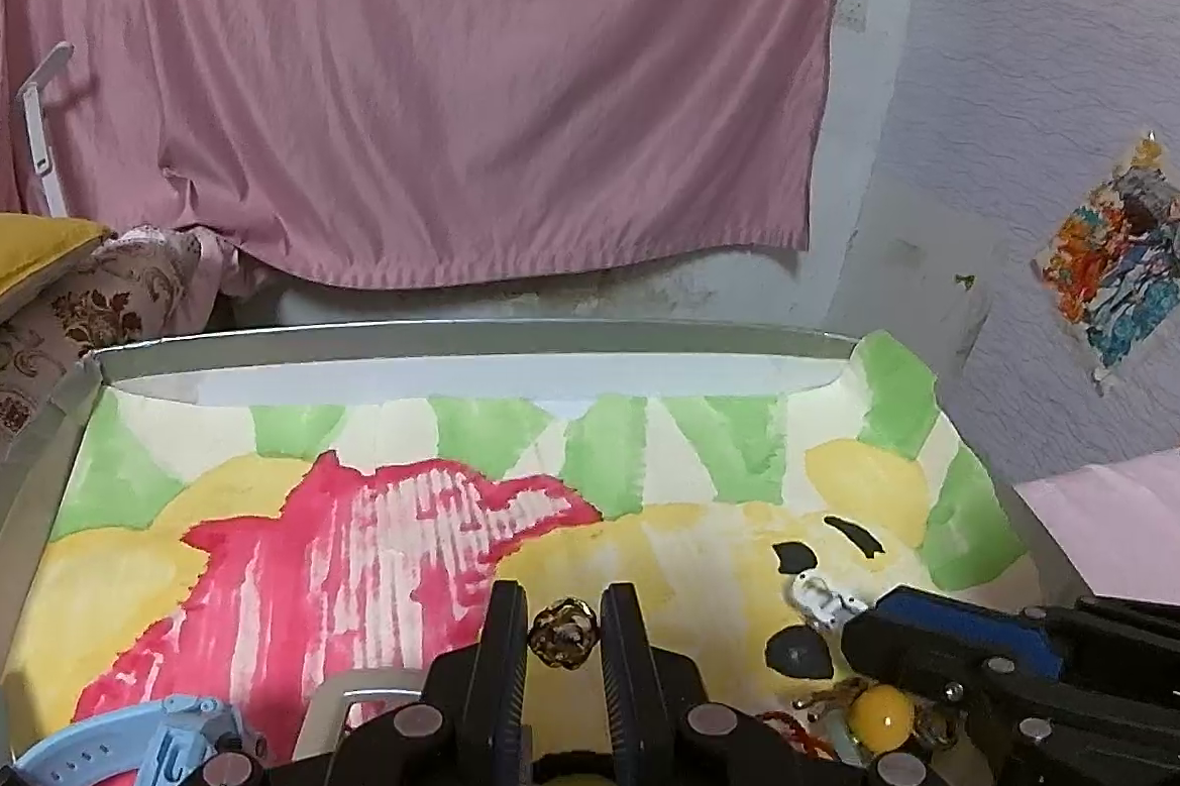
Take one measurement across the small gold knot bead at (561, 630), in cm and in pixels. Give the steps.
Physical span ≈ 1.3 cm
Edge pixels: (542, 611), (588, 657)
Span in the image = √((588 - 542)² + (657 - 611)²) = 65 px
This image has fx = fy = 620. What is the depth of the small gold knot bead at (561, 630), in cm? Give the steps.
Distance = focal length × physical span / span in the image = 620 × 1.3 / 65 = 12.4 cm
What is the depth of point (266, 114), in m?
0.93
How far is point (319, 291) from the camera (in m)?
1.17
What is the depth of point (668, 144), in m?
1.10
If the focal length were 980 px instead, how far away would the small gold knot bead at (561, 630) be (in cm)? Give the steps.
Distance = focal length × physical span / span in the image = 980 × 1.3 / 65 = 19.6 cm
